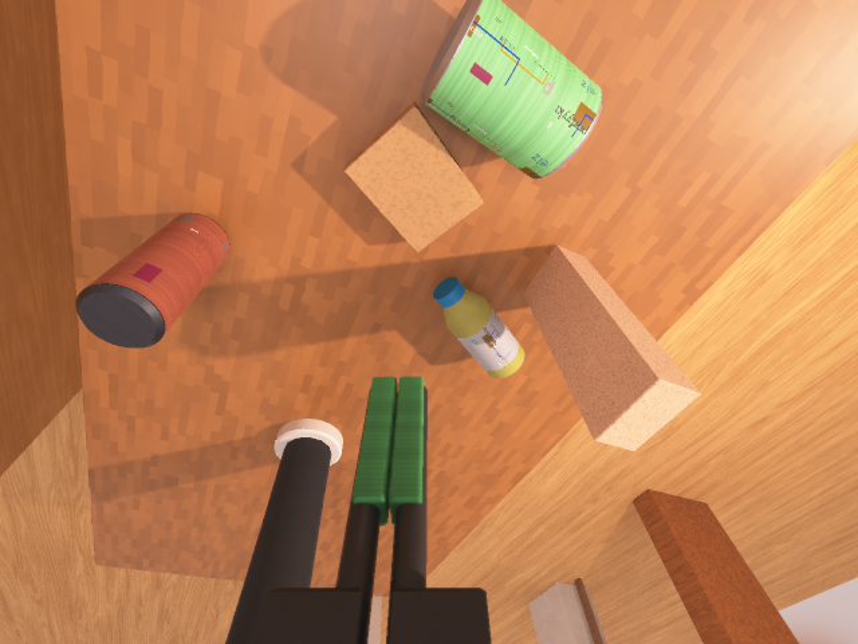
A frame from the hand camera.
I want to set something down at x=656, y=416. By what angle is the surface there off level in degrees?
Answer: 0°
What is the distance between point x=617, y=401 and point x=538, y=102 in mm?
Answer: 202 mm
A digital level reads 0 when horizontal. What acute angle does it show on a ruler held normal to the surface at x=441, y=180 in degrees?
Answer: 90°
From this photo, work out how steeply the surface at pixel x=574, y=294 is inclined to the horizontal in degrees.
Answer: 90°
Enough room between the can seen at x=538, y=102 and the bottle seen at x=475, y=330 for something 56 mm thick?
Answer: yes
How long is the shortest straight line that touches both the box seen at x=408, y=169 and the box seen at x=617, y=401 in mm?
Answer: 98 mm
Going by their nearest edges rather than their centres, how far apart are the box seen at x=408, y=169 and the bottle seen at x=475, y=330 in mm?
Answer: 48 mm
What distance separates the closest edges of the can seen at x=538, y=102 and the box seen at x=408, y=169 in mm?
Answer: 7 mm
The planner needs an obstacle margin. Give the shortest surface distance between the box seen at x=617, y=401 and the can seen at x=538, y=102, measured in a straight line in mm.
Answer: 89 mm
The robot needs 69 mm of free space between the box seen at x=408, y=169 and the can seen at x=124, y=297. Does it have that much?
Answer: yes
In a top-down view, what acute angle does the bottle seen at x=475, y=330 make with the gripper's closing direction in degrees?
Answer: 55°
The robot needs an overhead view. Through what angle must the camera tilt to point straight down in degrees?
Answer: 36°
